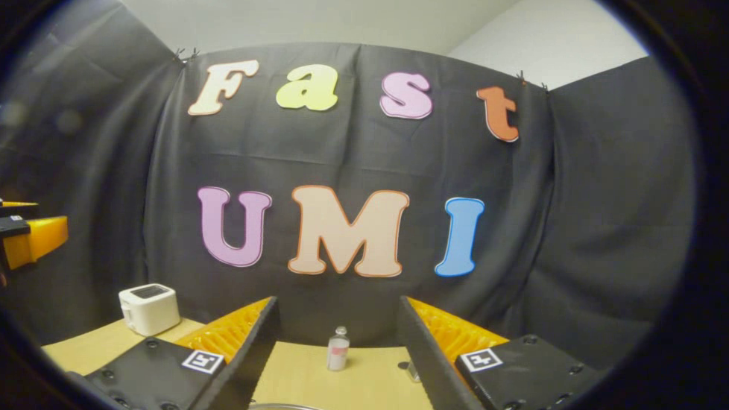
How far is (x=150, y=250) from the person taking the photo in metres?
0.637

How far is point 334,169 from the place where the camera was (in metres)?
0.757

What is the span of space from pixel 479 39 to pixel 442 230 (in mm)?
1834

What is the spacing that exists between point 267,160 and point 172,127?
0.487 metres

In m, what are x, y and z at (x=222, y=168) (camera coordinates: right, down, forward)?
(-0.489, -0.142, 0.720)

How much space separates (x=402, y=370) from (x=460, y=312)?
1.058 ft

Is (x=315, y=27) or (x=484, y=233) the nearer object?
(x=484, y=233)

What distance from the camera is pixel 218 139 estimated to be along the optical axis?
71.5cm

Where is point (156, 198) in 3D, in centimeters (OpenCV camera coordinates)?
(-78.5, -2.4, 65.9)

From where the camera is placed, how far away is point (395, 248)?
76.3 centimetres

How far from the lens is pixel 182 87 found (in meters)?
0.684

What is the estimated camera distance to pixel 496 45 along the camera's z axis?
1163mm

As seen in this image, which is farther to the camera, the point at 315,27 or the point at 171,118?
the point at 315,27

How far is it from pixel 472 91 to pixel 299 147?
745 millimetres

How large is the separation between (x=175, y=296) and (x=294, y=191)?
0.622 meters

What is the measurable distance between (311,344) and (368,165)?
0.771 meters

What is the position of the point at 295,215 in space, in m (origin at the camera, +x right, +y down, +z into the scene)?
(-0.219, 0.040, 0.742)

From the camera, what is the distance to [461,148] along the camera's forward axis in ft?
2.616

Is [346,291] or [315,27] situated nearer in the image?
[346,291]

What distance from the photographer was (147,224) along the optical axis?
0.641m

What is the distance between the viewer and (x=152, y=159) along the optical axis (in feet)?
2.144
